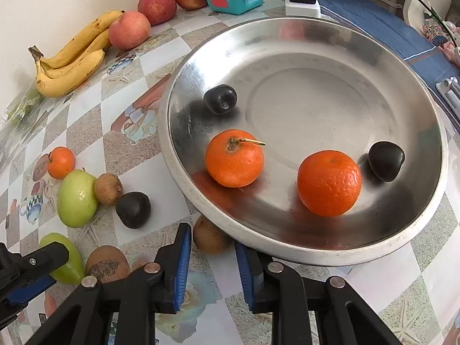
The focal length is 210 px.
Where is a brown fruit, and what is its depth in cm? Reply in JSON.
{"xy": [208, 237], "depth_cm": 11.1}
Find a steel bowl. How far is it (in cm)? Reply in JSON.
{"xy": [315, 85], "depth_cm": 15.6}
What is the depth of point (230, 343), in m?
0.097
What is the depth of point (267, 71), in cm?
17.4
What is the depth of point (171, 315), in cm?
11.4
